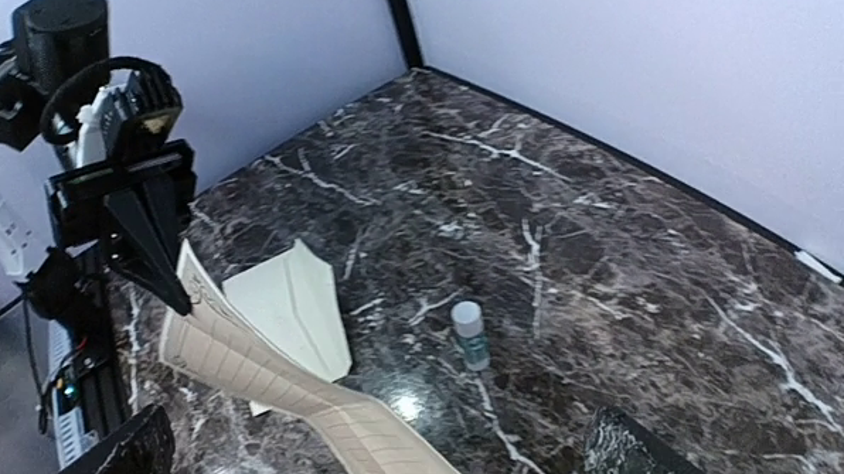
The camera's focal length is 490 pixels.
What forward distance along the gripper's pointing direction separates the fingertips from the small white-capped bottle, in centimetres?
25.4 centimeters
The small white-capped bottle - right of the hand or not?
yes
